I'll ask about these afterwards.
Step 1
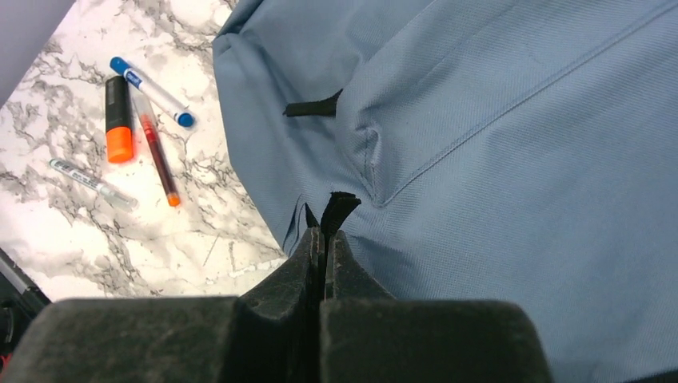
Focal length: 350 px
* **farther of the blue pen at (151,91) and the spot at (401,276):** The blue pen at (151,91).
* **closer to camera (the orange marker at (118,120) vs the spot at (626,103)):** The spot at (626,103).
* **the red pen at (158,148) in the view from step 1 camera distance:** 354 millimeters.
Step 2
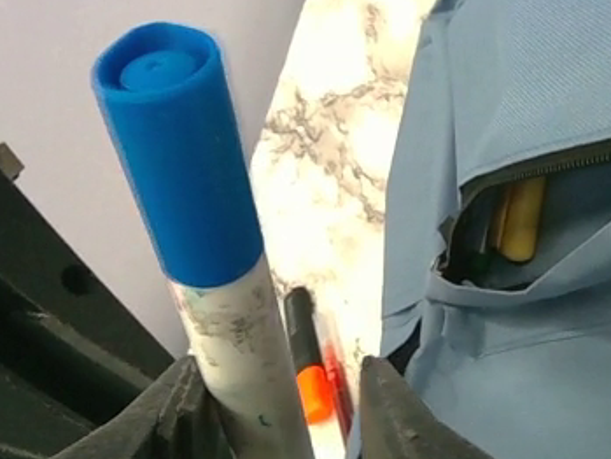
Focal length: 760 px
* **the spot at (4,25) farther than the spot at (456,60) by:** 255 millimeters.
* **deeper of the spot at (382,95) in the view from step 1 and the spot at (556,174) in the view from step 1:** The spot at (382,95) in the view from step 1.
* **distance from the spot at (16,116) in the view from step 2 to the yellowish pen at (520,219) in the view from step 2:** 503 millimeters.
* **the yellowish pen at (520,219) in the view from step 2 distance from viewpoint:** 303 millimeters.
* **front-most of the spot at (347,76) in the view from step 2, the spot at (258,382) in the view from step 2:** The spot at (258,382) in the view from step 2.
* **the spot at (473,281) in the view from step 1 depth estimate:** 163 millimeters.
